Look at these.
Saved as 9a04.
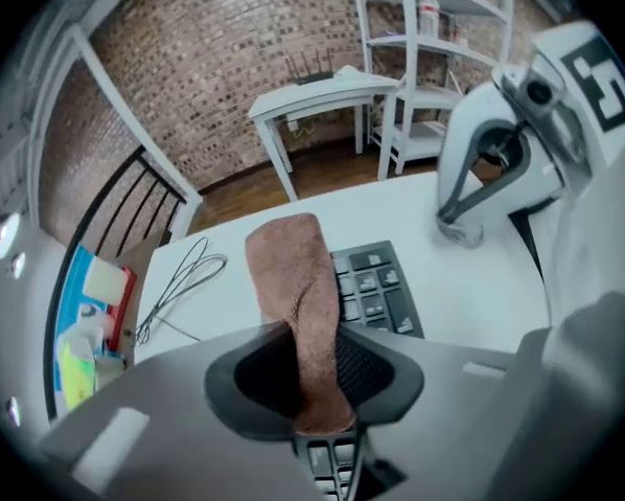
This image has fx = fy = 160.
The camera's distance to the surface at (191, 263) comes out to twenty centimetres.
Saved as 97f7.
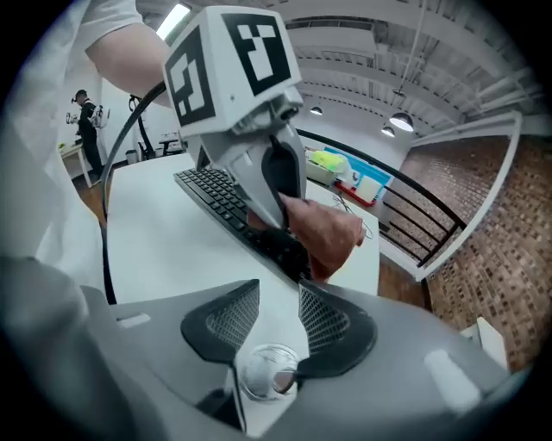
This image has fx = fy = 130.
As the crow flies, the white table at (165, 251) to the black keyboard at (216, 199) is thirteen centimetres.
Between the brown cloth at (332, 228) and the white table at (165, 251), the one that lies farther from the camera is the white table.
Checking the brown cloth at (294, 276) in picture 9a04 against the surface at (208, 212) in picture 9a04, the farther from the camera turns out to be the surface at (208, 212) in picture 9a04.
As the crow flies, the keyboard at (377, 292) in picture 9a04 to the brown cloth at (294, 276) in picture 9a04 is seven centimetres.
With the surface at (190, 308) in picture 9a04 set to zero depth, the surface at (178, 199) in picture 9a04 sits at one hundred twenty-nine centimetres.
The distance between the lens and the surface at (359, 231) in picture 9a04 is seventeen centimetres.
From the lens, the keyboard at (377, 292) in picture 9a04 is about twelve centimetres away.
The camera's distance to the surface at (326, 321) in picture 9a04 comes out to nine centimetres.
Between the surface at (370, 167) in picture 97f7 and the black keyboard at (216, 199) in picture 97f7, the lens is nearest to the black keyboard at (216, 199) in picture 97f7.
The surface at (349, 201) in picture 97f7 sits forty-five centimetres from the camera.
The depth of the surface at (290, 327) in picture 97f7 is twelve centimetres.
